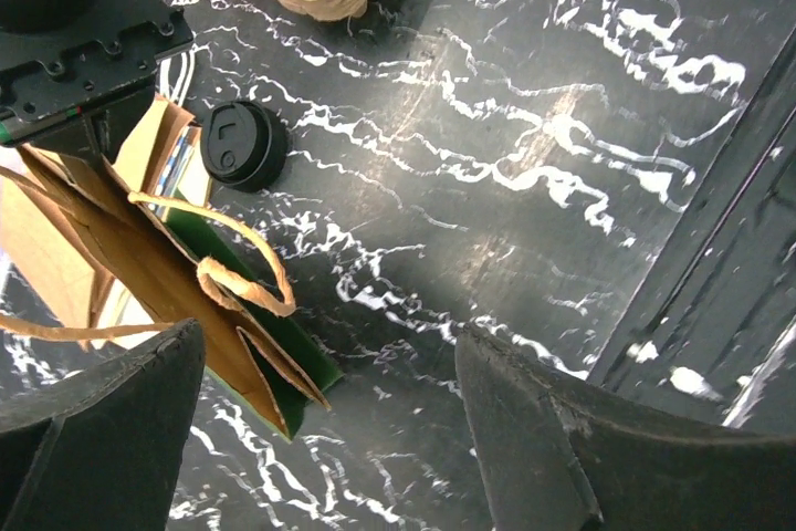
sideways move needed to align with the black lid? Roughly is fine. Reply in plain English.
The lateral offset of the black lid from the gripper fingertips is 0.09 metres to the left.

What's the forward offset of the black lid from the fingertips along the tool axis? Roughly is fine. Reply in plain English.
Along the tool axis, the black lid sits beyond the tool tip by 0.31 metres.

